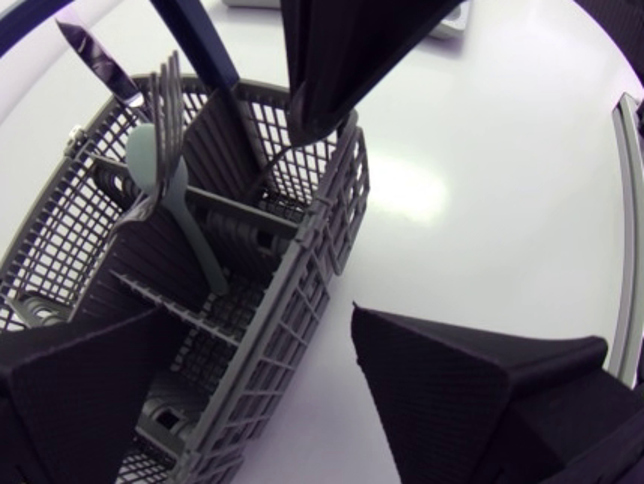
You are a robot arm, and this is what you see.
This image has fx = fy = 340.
The z-distance from the camera to the surface at (350, 11) is 7.1cm.
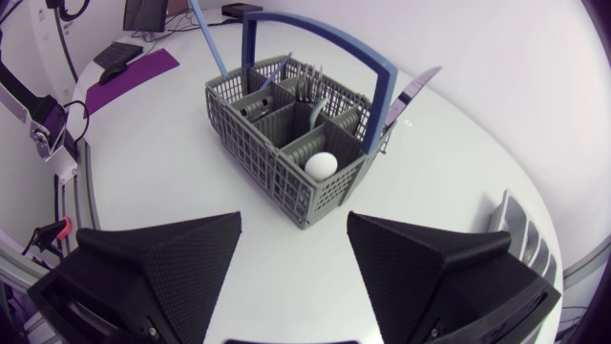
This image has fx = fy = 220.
The z-distance from the camera to the metal knife blade at (412, 91) is 22.5cm.
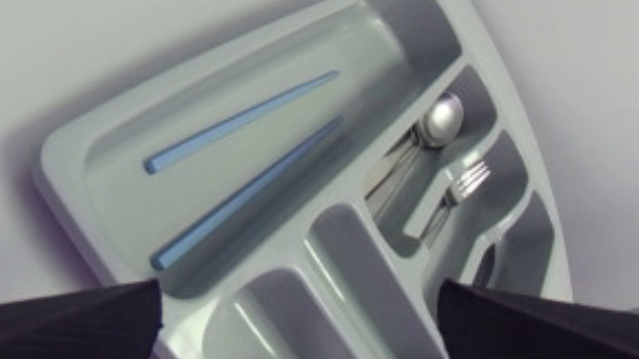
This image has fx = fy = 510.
The z-distance from the camera to the surface at (267, 14) is 32.9cm.
